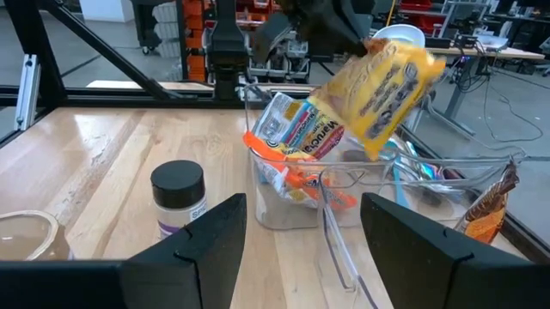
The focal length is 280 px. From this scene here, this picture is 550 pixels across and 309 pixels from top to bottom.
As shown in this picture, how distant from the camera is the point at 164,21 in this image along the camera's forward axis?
255.9 centimetres

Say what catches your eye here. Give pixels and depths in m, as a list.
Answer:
- brown pouch (490, 206): 0.271 m
- dark-lidded jar (179, 197): 0.232 m
- blue-and-white pack (296, 129): 0.403 m
- yellow packet (386, 85): 0.288 m

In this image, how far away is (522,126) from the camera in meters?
3.011

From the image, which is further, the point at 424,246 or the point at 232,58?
the point at 232,58

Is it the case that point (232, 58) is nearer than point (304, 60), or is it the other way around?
point (232, 58)

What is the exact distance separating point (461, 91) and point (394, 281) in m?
3.312

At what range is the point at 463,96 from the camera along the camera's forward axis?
279.3cm

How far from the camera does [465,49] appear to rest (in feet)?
7.649

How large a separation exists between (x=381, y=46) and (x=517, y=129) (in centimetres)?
361.0

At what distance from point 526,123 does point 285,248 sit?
3.965 metres

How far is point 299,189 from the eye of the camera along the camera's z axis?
11.89 inches

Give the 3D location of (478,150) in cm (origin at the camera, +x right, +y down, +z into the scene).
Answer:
(180.8, -5.9, 247.5)

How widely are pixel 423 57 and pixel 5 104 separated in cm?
77.2

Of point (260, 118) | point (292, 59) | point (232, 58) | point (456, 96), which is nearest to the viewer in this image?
point (260, 118)

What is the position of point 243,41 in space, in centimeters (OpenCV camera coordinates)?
(-7.1, -24.2, 57.9)

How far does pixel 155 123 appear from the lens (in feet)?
1.842

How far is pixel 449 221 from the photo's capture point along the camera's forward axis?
375 millimetres

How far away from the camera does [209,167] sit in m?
0.444
